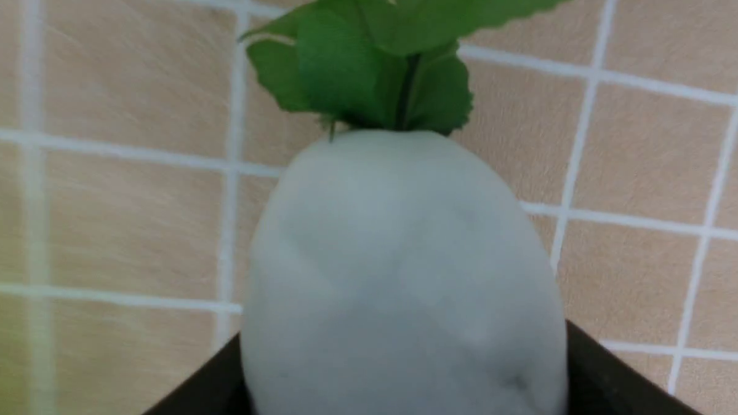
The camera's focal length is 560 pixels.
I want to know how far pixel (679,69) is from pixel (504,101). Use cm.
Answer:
That's roughly 5.9 centimeters.
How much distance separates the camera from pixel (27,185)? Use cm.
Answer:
Pixel (27,185) sits about 15.9 centimeters away.
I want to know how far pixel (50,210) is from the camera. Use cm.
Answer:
The camera is 16.1 centimeters from pixel (50,210).
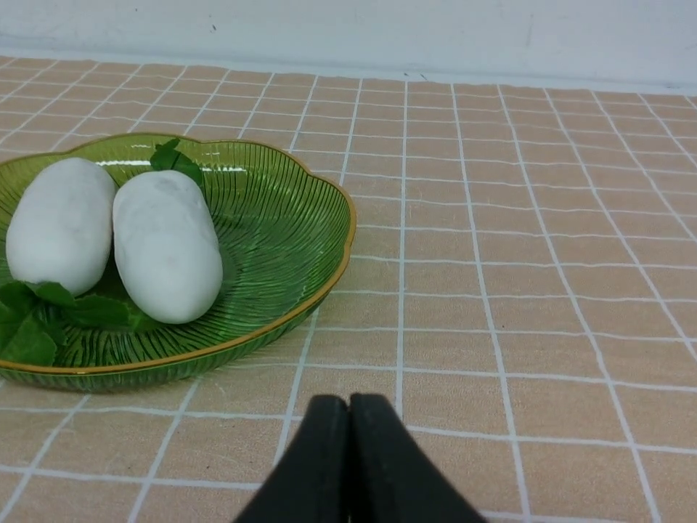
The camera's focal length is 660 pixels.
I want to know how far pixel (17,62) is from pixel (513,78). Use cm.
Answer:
That's roughly 52.0 centimeters.
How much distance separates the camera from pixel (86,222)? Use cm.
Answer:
Pixel (86,222) sits about 34.0 centimeters away.
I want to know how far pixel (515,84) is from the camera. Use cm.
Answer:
The camera is 69.7 centimeters from pixel (515,84).
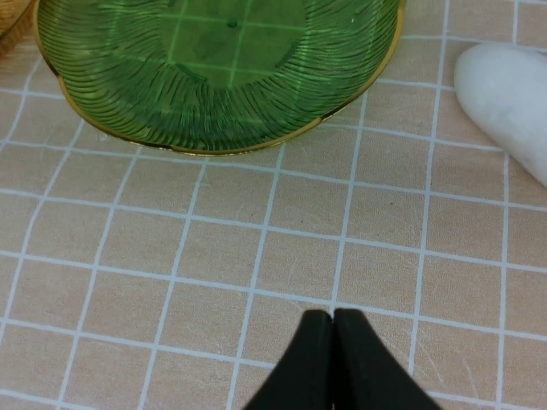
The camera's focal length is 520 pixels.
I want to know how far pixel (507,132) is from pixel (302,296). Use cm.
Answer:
That's roughly 16.2 centimeters.
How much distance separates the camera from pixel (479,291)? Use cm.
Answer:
Pixel (479,291) sits about 30.5 centimeters away.
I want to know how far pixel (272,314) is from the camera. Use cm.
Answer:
The camera is 31.3 centimeters from pixel (272,314).
